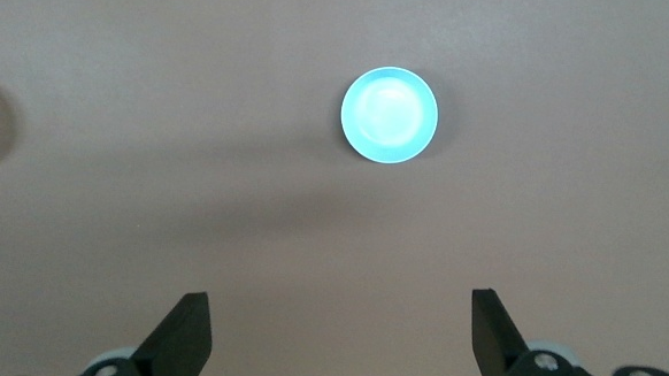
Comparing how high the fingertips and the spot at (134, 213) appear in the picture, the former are lower.
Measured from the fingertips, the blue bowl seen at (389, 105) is 44.1cm away.
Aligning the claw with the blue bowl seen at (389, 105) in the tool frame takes 3.9cm right and 5.1cm up.
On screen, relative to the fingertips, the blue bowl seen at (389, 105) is higher.
